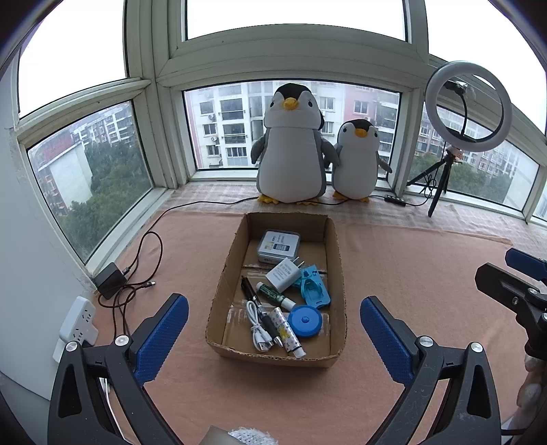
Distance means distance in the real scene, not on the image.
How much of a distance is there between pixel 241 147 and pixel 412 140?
1.697ft

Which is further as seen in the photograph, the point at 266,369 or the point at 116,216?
the point at 116,216

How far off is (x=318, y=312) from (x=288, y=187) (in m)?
0.32

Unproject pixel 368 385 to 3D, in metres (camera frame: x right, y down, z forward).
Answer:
(0.131, 0.212, 0.214)

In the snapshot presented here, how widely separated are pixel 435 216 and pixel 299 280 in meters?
0.48

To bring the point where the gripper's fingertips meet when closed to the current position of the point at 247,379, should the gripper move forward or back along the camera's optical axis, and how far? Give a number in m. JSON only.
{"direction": "forward", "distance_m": 0.105}

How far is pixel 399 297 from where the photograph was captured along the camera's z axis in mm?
317

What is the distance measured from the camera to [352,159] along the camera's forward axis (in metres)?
0.47

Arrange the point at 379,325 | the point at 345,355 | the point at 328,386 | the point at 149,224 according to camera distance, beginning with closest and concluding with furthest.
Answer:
1. the point at 379,325
2. the point at 328,386
3. the point at 345,355
4. the point at 149,224

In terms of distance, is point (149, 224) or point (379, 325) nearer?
point (379, 325)

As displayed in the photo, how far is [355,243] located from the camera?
0.42m

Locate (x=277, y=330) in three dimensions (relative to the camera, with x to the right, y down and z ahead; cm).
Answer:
(0.4, 13.7, 27.5)

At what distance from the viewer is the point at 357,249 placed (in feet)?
1.35

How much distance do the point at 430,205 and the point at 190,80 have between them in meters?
0.77

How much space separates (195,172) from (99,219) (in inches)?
14.66

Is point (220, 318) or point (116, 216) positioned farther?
point (116, 216)

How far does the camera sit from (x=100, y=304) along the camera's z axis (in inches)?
11.84

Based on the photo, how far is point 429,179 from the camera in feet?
1.62

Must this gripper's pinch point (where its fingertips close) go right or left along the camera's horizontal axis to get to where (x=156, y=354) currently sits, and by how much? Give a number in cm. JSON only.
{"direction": "left", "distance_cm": 5.0}

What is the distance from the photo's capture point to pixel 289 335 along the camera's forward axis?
26.0 centimetres

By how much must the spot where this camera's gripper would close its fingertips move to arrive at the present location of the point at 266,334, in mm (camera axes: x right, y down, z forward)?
(-11, 105, 136)

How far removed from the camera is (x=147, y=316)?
0.30m

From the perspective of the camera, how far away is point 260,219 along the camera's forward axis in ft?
1.36

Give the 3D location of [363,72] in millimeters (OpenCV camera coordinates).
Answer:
(215, -392, 365)

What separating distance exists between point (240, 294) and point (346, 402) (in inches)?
9.40

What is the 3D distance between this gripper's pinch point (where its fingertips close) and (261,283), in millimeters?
212

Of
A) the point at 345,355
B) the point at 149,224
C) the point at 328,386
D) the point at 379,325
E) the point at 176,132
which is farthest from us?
the point at 176,132
